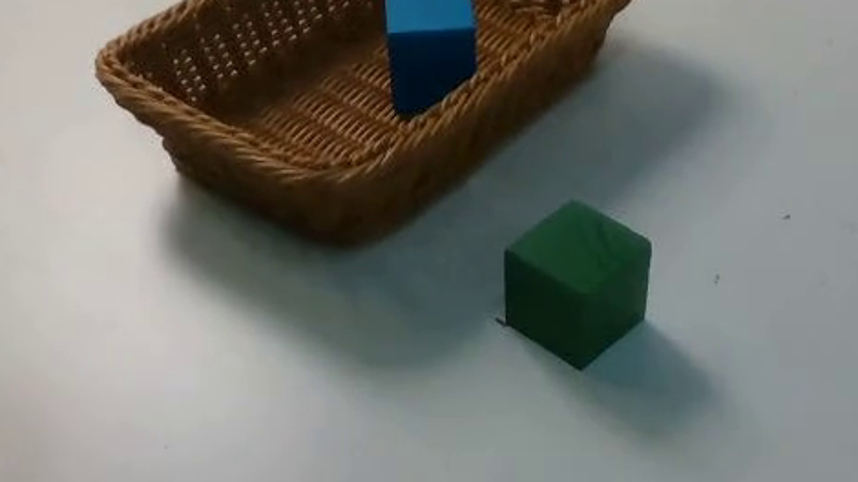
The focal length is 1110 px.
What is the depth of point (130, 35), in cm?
61.8
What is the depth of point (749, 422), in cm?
50.6
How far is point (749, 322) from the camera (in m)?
0.549
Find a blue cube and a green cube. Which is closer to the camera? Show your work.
Blue cube: pixel (429, 17), depth ≈ 62.3 cm
Green cube: pixel (579, 267), depth ≈ 50.3 cm
Compare the depths: 50.3 < 62.3
Closer: green cube
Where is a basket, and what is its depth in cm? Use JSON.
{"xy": [260, 77], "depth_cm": 68.0}
